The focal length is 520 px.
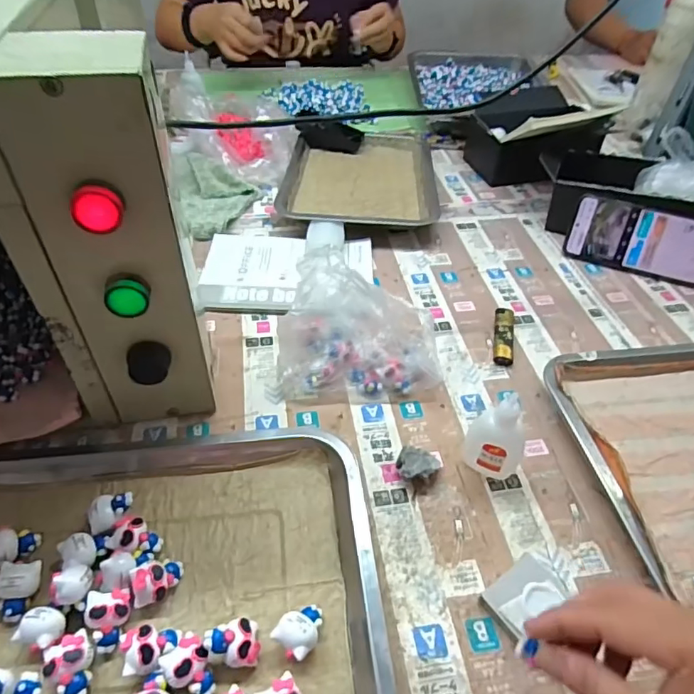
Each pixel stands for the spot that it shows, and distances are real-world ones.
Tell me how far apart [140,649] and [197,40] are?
1.034m

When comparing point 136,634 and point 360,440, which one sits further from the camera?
point 360,440

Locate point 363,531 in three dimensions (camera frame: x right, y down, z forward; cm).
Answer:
(1.2, 13.1, 36.5)

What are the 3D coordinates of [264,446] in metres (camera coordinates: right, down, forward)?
(-0.067, 0.082, 0.423)

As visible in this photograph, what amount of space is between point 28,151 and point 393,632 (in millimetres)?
362

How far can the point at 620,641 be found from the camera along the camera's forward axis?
0.245m

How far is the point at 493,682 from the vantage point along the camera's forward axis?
322mm

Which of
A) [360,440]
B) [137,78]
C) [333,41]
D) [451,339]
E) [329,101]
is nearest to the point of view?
[137,78]

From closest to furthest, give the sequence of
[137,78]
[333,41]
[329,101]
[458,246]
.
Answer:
[137,78], [458,246], [329,101], [333,41]

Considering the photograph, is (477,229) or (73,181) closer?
(73,181)

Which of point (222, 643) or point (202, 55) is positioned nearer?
point (222, 643)

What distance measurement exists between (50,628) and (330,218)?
486 mm

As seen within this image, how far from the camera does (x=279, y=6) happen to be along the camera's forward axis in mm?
1000

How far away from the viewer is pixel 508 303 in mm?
581

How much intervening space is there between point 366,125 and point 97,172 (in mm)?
684

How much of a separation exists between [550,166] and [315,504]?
0.520m

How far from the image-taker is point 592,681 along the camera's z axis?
25.2 cm

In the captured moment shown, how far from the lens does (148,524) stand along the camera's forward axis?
1.239 feet

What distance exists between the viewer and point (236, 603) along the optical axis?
0.345 m

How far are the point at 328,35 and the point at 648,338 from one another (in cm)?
88.7

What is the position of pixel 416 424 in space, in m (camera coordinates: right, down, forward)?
(0.062, 0.069, 0.462)

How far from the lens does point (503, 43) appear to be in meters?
1.700

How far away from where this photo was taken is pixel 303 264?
483 mm
